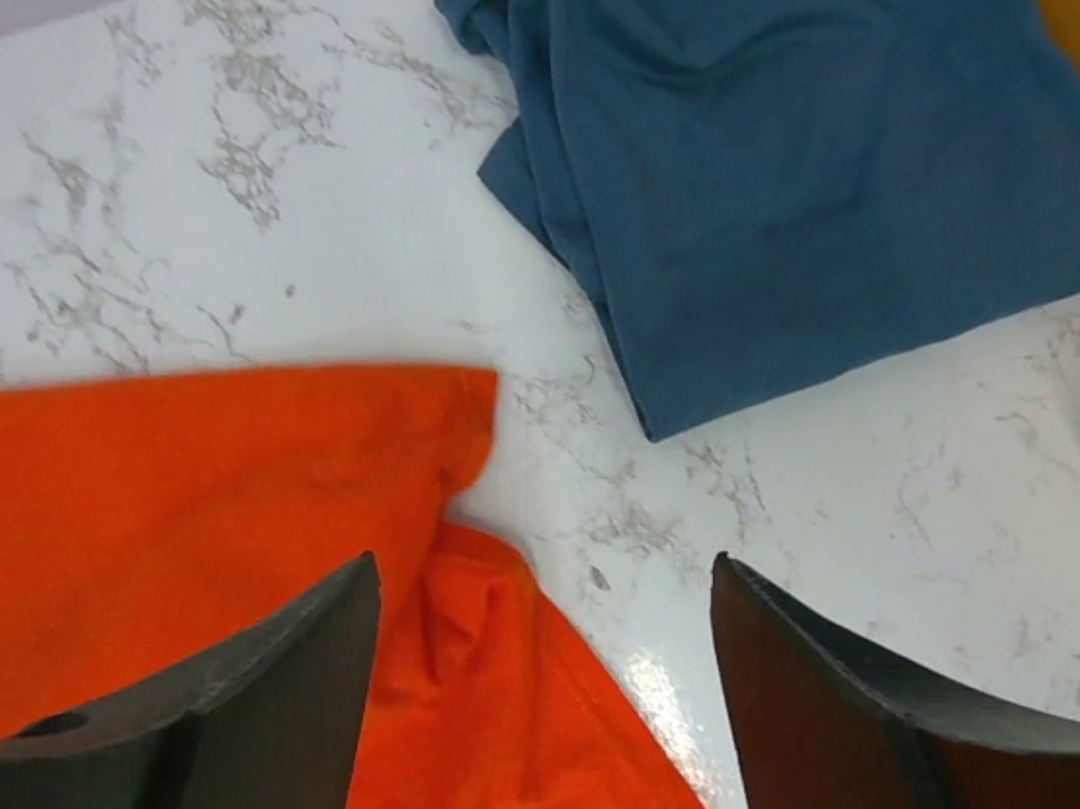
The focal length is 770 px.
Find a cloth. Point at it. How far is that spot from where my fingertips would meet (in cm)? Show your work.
Where the fingertips would meet: pixel (543, 577), depth ≈ 14.9 cm
Cloth: pixel (788, 194), depth ≈ 34.3 cm
Forward = object depth - fingertip depth = 34.3 - 14.9 = 19.4 cm
Right of the fingertips ≈ 10.8 cm
Down from the fingertips ≈ -14.5 cm
Straight-line distance = √(forward² + right² + down²) = √(19.4² + 10.8² + (-14.5)²) = 26.5 cm
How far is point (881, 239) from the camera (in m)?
0.333
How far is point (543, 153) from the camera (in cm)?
33.3
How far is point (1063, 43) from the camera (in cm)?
34.6
